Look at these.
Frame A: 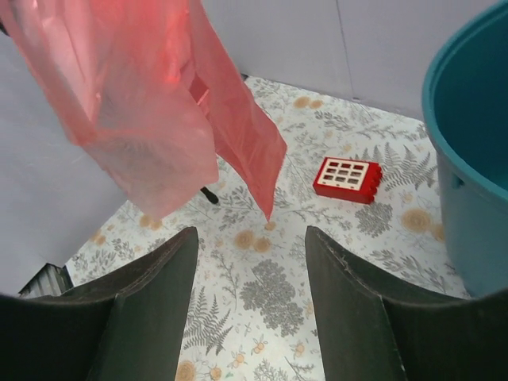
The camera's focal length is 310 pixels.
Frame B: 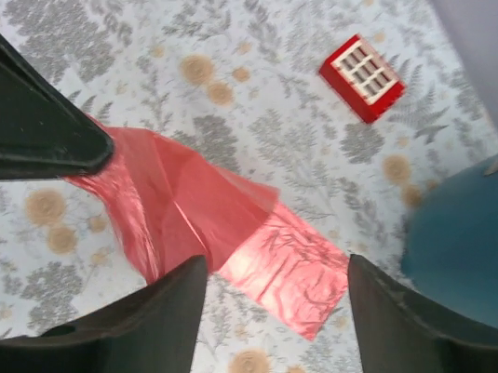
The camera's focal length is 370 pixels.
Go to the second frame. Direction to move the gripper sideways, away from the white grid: left.
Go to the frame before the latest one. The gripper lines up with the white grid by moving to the right.
